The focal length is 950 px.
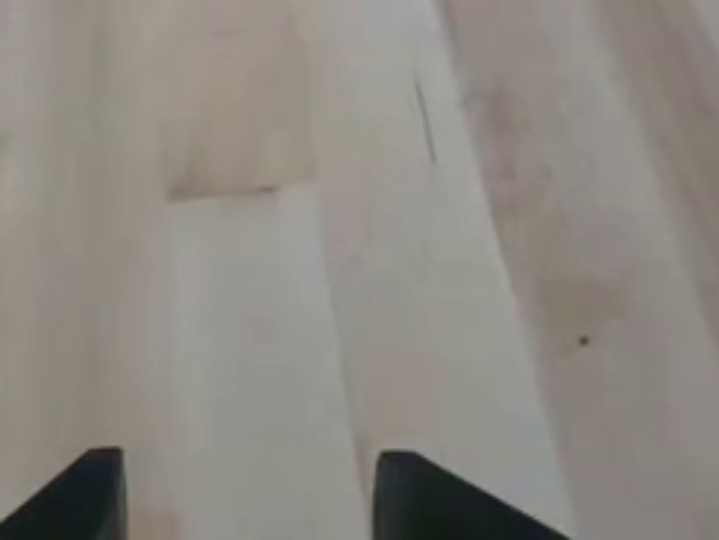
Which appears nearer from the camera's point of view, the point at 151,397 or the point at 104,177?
the point at 151,397

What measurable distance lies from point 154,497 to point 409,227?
0.101 metres

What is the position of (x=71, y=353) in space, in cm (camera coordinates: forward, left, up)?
(24.9, 7.8, -2.3)

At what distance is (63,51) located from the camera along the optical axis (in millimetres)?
308

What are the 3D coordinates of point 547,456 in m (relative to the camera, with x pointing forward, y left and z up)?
(0.235, -0.043, -0.044)

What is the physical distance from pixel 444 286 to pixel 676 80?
0.094 m

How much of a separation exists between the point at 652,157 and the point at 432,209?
0.198ft

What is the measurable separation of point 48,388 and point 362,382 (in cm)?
8.3

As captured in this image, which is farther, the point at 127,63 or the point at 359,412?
the point at 127,63

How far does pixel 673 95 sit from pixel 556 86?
0.031 metres

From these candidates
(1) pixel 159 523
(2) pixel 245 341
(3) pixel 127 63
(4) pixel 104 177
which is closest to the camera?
(1) pixel 159 523

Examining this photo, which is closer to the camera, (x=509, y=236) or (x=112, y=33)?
(x=509, y=236)

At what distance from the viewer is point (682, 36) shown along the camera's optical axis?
30.3 cm

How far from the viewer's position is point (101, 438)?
0.236 metres

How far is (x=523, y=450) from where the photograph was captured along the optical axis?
236 millimetres

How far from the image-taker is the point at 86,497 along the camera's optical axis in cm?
8.7

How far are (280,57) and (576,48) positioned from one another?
87 mm

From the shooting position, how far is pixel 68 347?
0.250 m

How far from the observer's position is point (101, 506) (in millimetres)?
85

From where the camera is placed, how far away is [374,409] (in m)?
0.241

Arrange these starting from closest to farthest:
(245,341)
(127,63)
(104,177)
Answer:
(245,341) < (104,177) < (127,63)

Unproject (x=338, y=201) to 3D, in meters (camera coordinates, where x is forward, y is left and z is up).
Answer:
(0.274, 0.007, 0.019)

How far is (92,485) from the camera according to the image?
9.1cm
